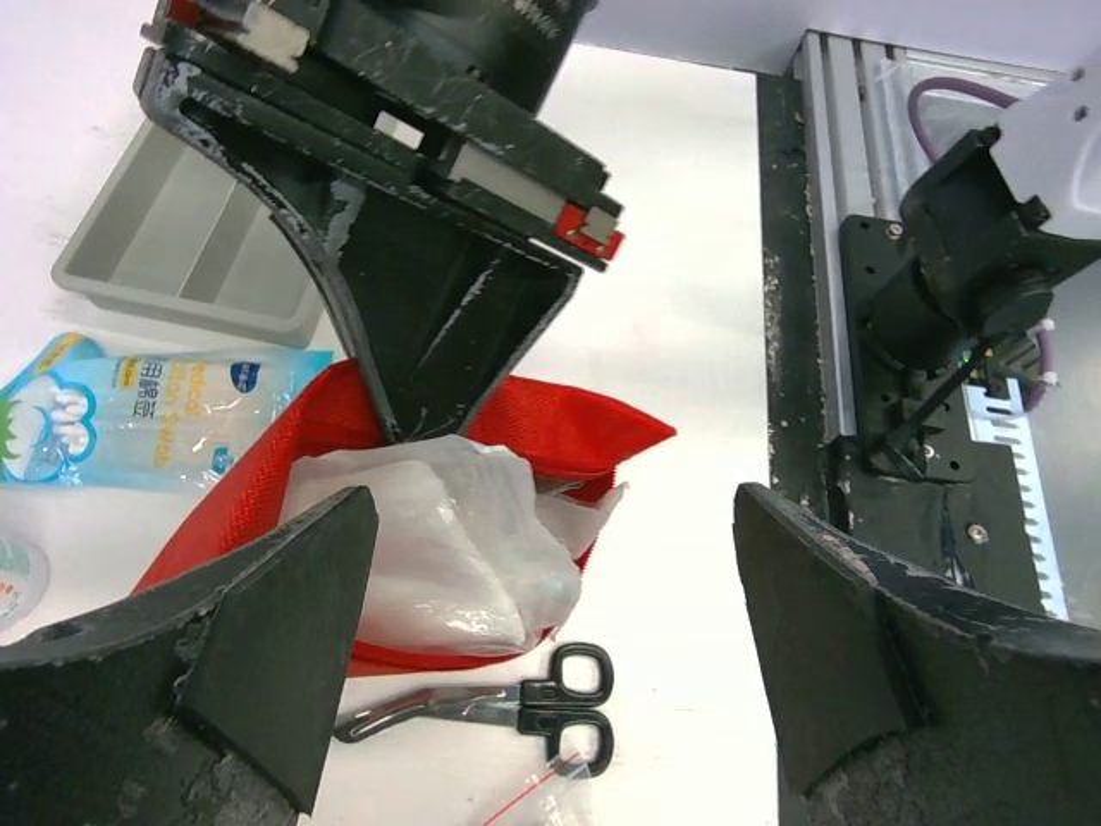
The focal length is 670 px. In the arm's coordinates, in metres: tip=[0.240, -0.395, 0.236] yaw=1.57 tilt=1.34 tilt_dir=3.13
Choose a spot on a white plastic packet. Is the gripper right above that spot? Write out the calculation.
White plastic packet: pixel (432, 536)
Spot straight below the gripper: (542, 546)
Gap right in the image ≈ -0.028 m
Gap up in the image ≈ -0.002 m
Image right, in the arm's axes = (cos(yaw), sin(yaw)) = (cos(1.57), sin(1.57)) = (0.001, 1.000)
Image up, in the arm's axes = (-sin(yaw), cos(yaw)) = (-1.000, 0.001)
Move = gap right * image right + gap up * image up = -0.028 * (0.001, 1.000) + (-0.002) * (-1.000, 0.001) = (0.002, -0.028) m
Goal = tip + move = (0.240, -0.395) + (0.002, -0.028) = (0.242, -0.423) m
Distance to move = sqrt(0.002^2 + (-0.028)^2) = 0.028 m
Lined up (within 0.02 m)? 0.028 >= 0.02, so no
